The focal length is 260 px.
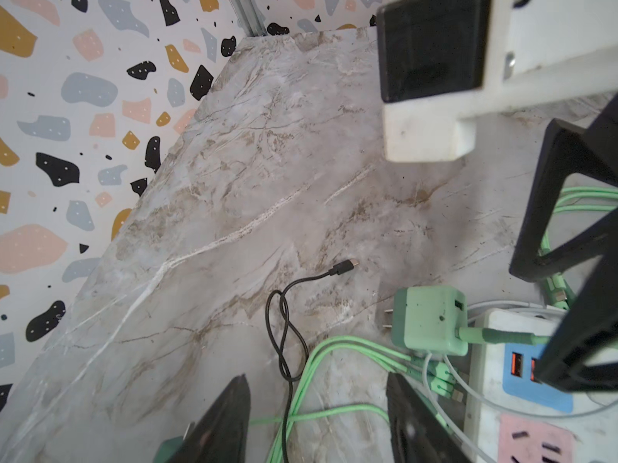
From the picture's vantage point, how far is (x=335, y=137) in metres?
0.323

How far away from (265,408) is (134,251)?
0.252 m

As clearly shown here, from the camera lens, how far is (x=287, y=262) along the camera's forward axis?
0.265m

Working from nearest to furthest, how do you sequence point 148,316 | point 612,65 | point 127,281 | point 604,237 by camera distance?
point 612,65
point 604,237
point 148,316
point 127,281

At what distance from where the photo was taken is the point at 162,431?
0.228 m

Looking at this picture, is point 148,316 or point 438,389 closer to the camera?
point 438,389

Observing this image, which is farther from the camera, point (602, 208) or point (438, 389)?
point (602, 208)

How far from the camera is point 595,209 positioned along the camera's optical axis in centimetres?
20.1

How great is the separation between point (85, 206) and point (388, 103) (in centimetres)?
41.7

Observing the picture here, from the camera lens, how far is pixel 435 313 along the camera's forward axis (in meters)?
0.167

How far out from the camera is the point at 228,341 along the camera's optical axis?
24.7 centimetres

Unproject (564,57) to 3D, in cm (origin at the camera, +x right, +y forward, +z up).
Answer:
(6.4, 6.4, 4.1)

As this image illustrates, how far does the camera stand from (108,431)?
0.796 ft

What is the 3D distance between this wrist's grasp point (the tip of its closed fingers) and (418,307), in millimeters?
112

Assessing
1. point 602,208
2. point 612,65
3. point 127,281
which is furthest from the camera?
point 127,281

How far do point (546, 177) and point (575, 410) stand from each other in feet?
0.402

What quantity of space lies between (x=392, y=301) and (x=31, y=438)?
14.97 inches

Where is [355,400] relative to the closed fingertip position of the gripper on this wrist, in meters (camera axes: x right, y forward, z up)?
(0.032, 0.101, -0.069)

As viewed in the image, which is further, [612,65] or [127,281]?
[127,281]

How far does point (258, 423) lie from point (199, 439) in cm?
17.3

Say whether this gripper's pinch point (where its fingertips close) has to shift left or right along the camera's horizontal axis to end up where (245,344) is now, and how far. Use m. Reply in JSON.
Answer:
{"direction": "left", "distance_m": 0.062}

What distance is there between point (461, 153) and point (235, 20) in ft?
1.911

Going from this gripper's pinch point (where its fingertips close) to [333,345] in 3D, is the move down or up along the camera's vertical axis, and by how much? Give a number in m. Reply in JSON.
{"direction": "down", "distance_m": 0.034}

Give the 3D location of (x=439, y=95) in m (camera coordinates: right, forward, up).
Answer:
(0.040, 0.078, 0.038)

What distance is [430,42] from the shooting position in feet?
0.242

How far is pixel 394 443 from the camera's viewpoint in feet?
0.266

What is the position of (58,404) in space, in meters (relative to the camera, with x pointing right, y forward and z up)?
(-0.259, 0.273, -0.168)
